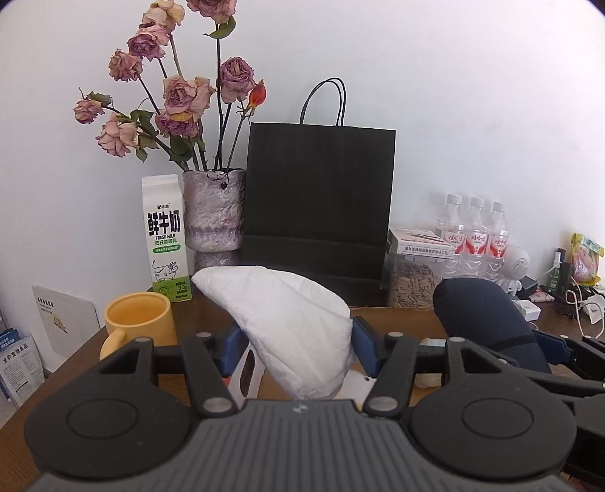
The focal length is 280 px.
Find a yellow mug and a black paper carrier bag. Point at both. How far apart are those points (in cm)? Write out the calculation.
Yellow mug: pixel (135, 315), depth ≈ 34.8 cm
Black paper carrier bag: pixel (318, 185), depth ≈ 46.9 cm
Gap across the image ≈ 33.4 cm
Depth gap = 46.9 − 34.8 = 12.1 cm
Distance = √(gap across the image² + depth gap²) = √(33.4² + 12.1²) = 35.5 cm
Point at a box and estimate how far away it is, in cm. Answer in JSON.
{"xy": [162, 197], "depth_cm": 43.8}
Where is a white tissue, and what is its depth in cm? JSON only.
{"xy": [297, 325], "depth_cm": 12.8}
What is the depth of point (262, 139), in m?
0.46
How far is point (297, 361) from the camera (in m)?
0.12
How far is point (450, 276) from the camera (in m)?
0.53
